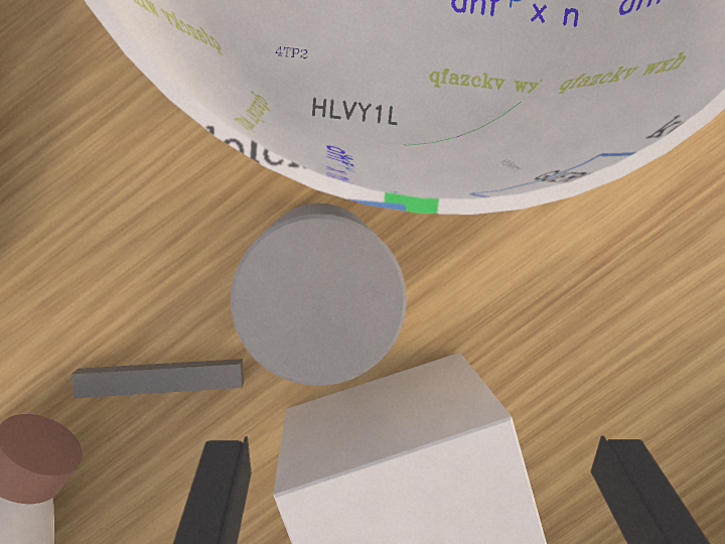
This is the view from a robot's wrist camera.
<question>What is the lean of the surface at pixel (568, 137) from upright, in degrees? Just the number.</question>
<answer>11</answer>
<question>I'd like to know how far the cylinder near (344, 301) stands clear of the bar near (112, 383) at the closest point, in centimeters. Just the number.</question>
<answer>2.7</answer>
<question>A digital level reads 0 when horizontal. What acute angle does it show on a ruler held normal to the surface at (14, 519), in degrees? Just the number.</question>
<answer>43</answer>
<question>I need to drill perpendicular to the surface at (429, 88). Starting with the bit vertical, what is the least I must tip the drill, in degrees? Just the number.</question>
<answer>0</answer>
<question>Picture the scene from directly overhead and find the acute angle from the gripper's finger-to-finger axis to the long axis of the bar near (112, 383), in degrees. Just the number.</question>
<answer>3</answer>
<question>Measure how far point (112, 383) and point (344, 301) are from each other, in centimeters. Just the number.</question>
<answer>12.0</answer>
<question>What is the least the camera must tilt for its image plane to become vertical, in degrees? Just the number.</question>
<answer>79</answer>
